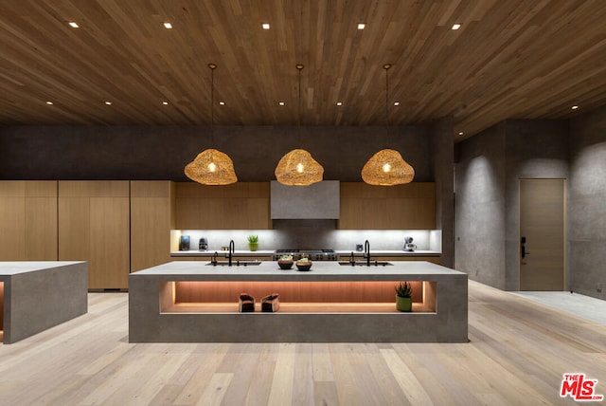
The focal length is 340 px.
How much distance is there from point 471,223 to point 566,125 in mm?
2830

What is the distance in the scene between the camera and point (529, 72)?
4555 mm

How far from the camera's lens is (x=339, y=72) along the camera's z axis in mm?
4559

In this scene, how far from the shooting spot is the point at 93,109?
615 cm

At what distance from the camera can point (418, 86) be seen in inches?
199

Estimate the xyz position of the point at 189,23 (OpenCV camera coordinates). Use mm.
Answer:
(-1130, -1792, 3426)

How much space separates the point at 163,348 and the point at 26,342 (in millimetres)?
1711

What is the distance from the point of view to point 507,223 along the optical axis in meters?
6.99

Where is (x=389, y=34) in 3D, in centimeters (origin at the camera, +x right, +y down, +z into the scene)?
(91, -177, 361)

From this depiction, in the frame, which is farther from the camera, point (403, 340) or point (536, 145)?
point (536, 145)

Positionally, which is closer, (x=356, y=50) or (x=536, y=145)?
(x=356, y=50)

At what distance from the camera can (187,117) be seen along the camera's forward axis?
664 centimetres

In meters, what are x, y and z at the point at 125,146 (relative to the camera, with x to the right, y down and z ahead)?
(-3.77, -1.20, 7.29)

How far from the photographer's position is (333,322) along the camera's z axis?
3963 mm

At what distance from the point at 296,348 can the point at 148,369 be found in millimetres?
1502

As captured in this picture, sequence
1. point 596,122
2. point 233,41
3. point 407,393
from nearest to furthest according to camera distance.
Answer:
point 407,393 < point 233,41 < point 596,122

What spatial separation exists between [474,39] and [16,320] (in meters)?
6.14

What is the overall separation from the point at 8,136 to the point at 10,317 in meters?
5.04

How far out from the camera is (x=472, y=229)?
8398 millimetres

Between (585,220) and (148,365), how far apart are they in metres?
7.65

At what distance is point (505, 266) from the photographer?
6.98m

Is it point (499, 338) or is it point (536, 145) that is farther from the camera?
point (536, 145)

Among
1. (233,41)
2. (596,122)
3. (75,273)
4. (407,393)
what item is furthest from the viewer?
(596,122)
